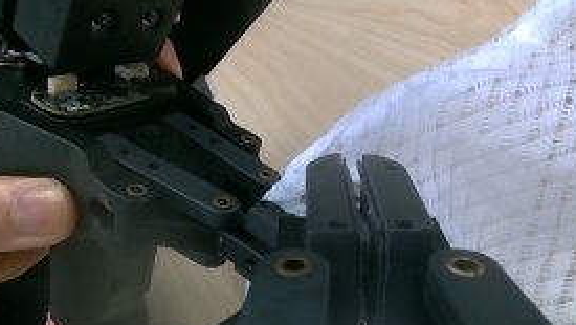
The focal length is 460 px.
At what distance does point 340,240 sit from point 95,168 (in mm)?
63

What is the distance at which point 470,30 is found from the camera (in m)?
0.226

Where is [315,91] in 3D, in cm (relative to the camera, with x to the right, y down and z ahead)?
(1.8, -4.5, 28.8)

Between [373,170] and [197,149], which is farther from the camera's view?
[197,149]

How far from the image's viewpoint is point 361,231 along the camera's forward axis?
0.080 metres

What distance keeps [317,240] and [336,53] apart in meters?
0.236

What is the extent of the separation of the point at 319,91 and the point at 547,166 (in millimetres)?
160

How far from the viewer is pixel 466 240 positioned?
161 mm

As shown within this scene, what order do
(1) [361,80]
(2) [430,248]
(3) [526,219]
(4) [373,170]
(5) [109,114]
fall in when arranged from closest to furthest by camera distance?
(2) [430,248]
(4) [373,170]
(5) [109,114]
(3) [526,219]
(1) [361,80]

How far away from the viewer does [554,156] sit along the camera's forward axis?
0.477ft

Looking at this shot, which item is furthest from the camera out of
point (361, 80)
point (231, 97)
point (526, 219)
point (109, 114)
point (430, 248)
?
point (231, 97)

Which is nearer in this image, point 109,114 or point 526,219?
point 109,114

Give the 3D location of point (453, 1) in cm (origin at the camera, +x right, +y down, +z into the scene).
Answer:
(9.1, -8.8, 24.4)

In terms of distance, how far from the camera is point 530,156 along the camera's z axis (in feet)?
0.488

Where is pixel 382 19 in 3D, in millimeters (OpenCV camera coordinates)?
(59, -88, 279)

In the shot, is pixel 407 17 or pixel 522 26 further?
pixel 407 17

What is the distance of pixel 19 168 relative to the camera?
117 millimetres

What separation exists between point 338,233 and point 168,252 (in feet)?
0.841

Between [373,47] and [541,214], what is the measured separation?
0.505 feet

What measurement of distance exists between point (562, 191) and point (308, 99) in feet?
0.561

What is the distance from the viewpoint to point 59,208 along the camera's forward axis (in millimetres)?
113

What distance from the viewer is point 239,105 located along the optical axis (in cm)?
34.2

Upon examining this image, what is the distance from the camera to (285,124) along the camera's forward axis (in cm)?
29.0
